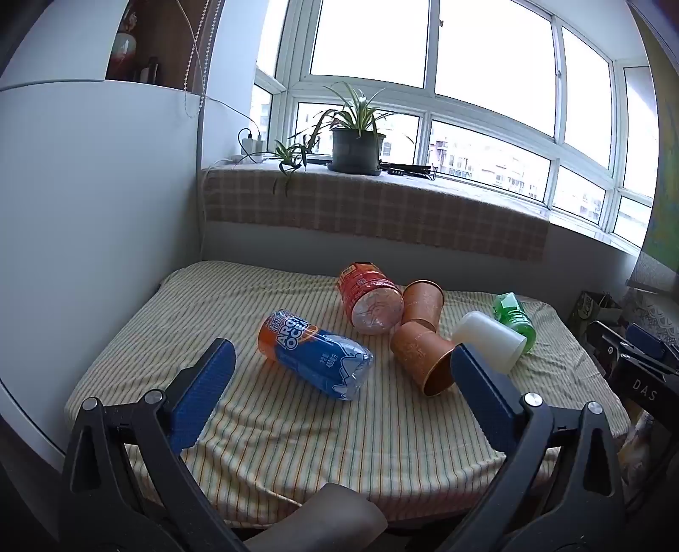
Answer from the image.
- What's the camera depth reading for the point at (x=285, y=201)? Roughly is fine.
- 579 millimeters
- From the camera's point of view, is the point at (x=217, y=107) or the point at (x=406, y=103) farther away?
- the point at (x=406, y=103)
- Next, the distance between the point at (x=197, y=159) and the point at (x=217, y=107). Roughly is fine.
- 158 millimeters
- Quick one: the point at (x=197, y=159) nearer the lens than the point at (x=401, y=134)? Reply YES or NO.
- YES
